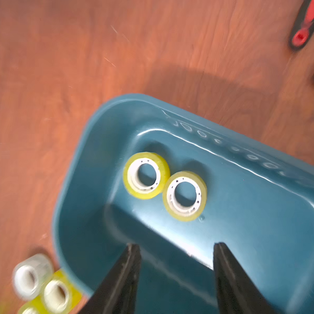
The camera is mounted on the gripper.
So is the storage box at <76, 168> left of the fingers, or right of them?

That's left.

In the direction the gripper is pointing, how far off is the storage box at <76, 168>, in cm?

7.3 centimetres.

